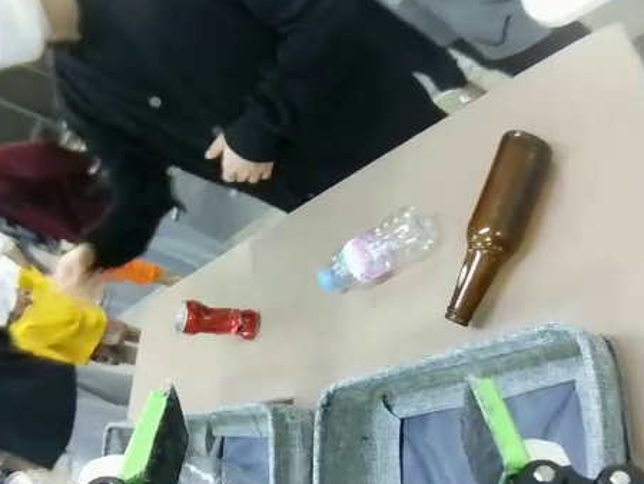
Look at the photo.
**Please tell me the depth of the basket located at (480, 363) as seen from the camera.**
Roughly 16.3 in from the viewpoint.

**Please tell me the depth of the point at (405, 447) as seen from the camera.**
Roughly 19.9 in from the viewpoint.

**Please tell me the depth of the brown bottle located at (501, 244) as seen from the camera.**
Roughly 18.8 in from the viewpoint.

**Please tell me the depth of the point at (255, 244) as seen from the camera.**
Roughly 36.3 in from the viewpoint.

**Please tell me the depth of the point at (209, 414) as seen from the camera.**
Roughly 25.7 in from the viewpoint.

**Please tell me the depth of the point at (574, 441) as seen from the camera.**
Roughly 14.6 in from the viewpoint.

